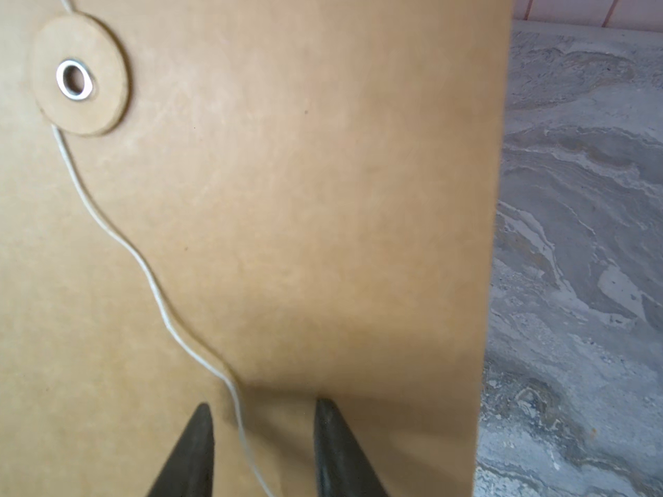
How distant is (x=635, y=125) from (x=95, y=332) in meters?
0.422

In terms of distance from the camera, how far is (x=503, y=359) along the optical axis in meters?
0.299

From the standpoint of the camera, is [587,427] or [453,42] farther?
[587,427]

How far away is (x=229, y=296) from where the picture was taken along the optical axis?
8.4 cm

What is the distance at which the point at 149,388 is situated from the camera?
0.096 metres

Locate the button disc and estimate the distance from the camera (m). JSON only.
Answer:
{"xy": [80, 76], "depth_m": 0.067}

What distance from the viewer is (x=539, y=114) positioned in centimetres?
36.2

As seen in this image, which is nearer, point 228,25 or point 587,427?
point 228,25

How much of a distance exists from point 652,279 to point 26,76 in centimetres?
37.9

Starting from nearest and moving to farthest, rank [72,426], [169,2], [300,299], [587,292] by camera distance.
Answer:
[169,2] < [300,299] < [72,426] < [587,292]

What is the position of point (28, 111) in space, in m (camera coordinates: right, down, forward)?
(-0.072, -0.030, 0.070)

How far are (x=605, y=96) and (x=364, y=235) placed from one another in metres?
0.384

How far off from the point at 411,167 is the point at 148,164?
0.058 m

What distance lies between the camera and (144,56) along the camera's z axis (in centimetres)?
6.6

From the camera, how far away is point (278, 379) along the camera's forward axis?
9.1 cm

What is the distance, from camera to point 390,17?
62 millimetres

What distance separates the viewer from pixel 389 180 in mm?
73

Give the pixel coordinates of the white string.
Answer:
(134, 252)

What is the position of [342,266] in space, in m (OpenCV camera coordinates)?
(0.002, 0.003, 0.080)
